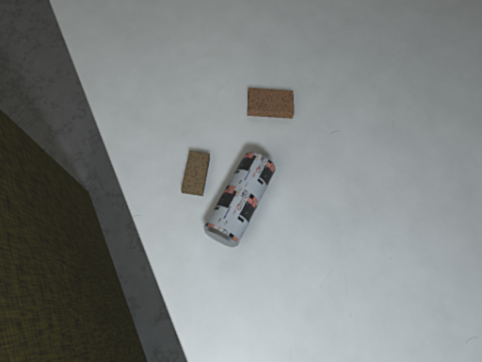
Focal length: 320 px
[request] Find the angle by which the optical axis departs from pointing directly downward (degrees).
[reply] 22 degrees
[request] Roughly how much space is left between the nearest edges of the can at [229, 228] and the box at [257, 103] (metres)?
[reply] 0.086 m
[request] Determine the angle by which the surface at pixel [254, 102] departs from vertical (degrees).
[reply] 90 degrees
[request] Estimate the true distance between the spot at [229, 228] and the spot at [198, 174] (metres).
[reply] 0.105 m
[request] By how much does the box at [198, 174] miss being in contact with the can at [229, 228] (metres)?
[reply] 0.028 m
